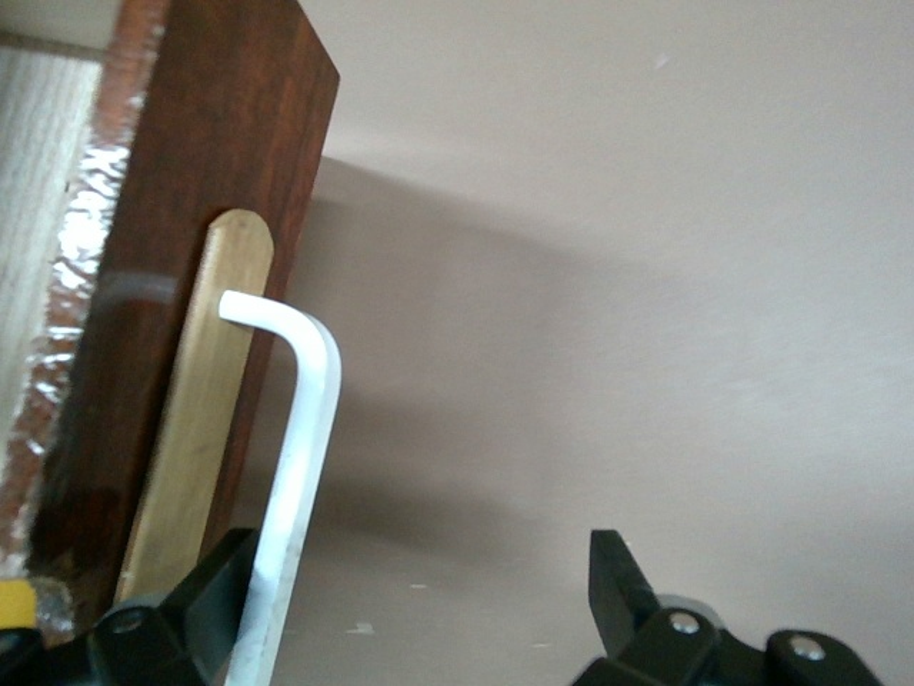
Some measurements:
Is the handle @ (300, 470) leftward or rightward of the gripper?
Left
